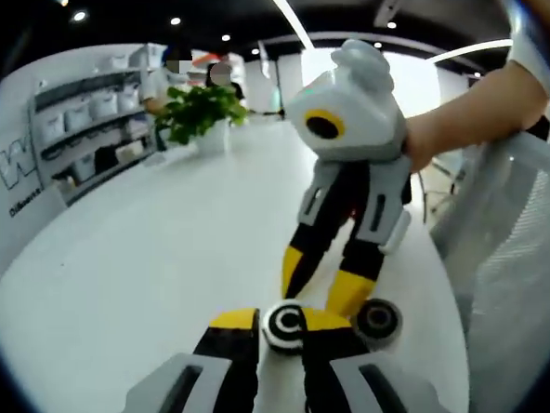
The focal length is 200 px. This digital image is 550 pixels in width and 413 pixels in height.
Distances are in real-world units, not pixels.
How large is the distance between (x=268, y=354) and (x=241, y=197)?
274 mm

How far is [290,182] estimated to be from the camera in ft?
1.28

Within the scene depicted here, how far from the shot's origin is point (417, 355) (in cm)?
8.7

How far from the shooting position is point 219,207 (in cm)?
32.7

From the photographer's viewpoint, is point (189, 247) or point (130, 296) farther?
point (189, 247)

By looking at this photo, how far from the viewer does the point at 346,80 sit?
0.314 feet

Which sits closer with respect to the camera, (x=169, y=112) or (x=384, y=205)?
(x=384, y=205)

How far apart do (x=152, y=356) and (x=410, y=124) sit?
313mm

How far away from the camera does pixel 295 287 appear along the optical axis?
15.5 centimetres

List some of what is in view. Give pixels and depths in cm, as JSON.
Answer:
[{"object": "metal wheel", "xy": [286, 326], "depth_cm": 11.9}]

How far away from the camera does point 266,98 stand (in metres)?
4.48

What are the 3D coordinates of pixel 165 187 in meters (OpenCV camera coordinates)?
(-0.289, -0.053, 0.466)

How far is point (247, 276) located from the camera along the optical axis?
188 millimetres

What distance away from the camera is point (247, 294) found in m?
0.17

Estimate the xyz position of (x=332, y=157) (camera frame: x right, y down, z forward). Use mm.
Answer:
(47, -41, 157)

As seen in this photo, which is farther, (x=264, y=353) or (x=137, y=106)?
(x=137, y=106)

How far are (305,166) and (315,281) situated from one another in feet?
1.12

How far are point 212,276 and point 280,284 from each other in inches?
2.85
